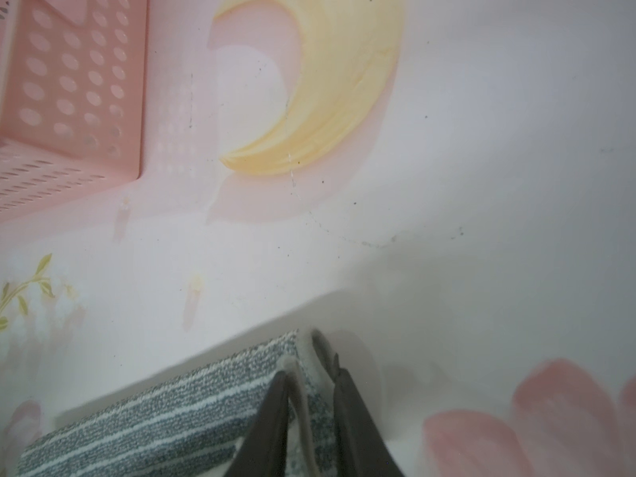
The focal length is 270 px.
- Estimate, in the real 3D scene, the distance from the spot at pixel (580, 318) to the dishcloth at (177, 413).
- 19.4 cm
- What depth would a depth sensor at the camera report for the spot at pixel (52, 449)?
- 18.5 cm
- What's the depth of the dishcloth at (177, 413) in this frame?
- 14.8 cm
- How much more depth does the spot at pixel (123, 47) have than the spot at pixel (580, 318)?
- 9.7 cm
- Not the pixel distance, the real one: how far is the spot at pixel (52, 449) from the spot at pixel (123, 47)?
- 28.5 cm
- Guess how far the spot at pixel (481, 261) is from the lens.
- 12.0 cm
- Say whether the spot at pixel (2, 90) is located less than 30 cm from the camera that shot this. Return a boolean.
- true
